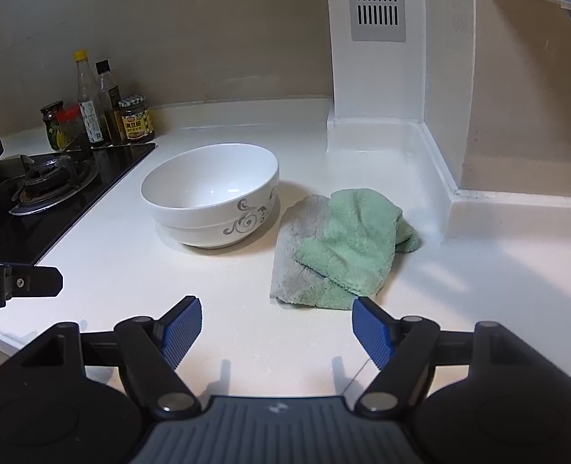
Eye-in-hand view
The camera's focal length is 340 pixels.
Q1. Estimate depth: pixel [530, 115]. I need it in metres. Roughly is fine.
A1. 0.26 m

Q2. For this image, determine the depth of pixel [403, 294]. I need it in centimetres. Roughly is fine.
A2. 30 cm

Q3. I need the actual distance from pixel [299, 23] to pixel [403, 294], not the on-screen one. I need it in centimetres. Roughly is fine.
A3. 50 cm

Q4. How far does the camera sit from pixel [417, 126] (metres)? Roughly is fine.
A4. 0.47 m

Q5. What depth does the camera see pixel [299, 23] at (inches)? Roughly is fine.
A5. 21 in

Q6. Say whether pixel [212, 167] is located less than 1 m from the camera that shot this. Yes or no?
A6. yes

